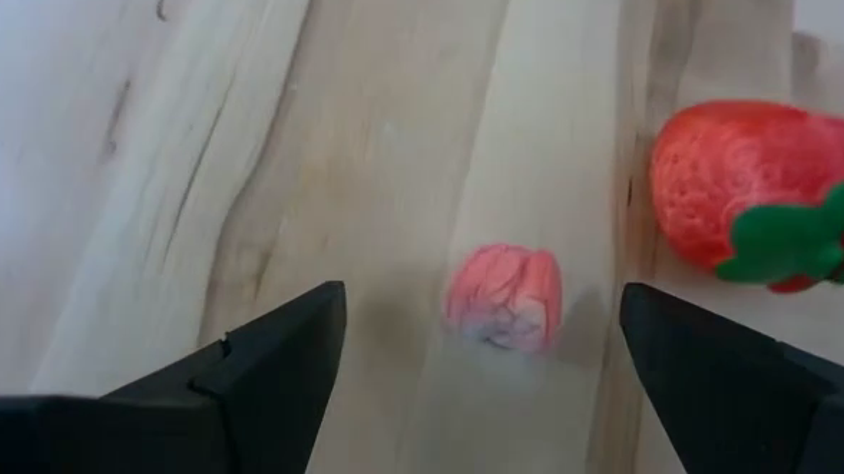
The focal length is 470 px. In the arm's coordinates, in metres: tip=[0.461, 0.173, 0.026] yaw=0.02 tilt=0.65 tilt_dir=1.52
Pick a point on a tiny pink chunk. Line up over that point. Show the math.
Tiny pink chunk: at (505, 289)
Going straight down, the gripper lands at: (486, 302)
Error right in the image ≈ 0.003 m
Error up in the image ≈ 0.002 m
Image right, in the arm's axes = (cos(yaw), sin(yaw)) = (cos(0.02), sin(0.02)) = (1.000, 0.020)
Image up, in the arm's axes = (-sin(yaw), cos(yaw)) = (-0.020, 1.000)
Move = error right × image right + error up × image up = 0.003 × (1.000, 0.020) + 0.002 × (-0.020, 1.000) = (0.003, 0.002) m
Target = tip + move = (0.461, 0.173) + (0.003, 0.002) = (0.464, 0.175) m
Length of the move = √(0.003² + 0.002²) = 0.004 m
Lined up before the move (within 0.02 m)? 0.004 < 0.02, so yes
